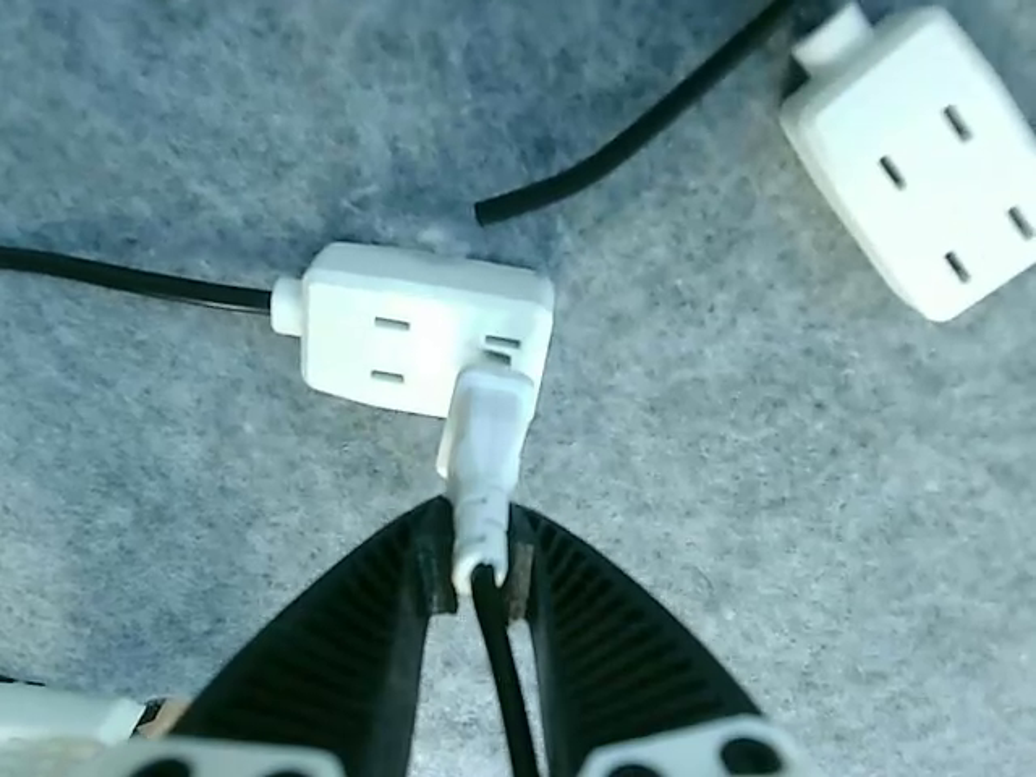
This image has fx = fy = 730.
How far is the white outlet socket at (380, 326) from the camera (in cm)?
15.0
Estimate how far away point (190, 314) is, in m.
0.16
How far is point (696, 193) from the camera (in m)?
0.15
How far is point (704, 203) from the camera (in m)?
0.15
